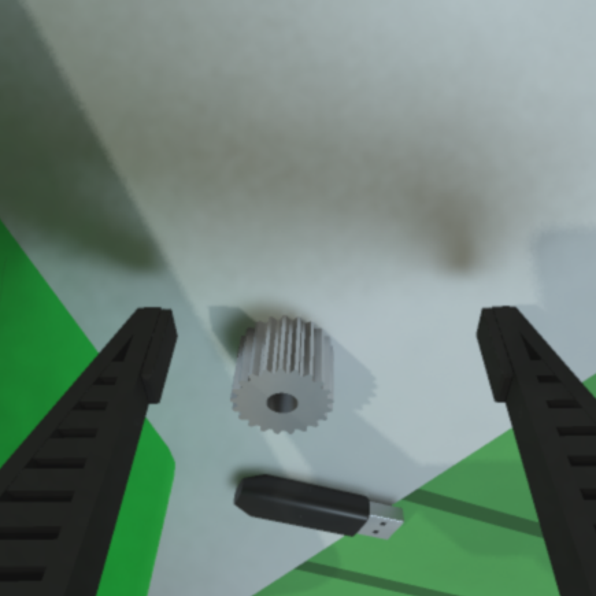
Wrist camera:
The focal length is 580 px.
In the pointing direction, the distance still to close between the jaws and the USB stick located at 315,507 is 0.5 centimetres.
The gear located at 284,369 sits 1.5 centimetres from the gripper's fingertips.
The lateral shift required before the jaws line up with the USB stick located at 315,507 is 0.3 centimetres to the left.
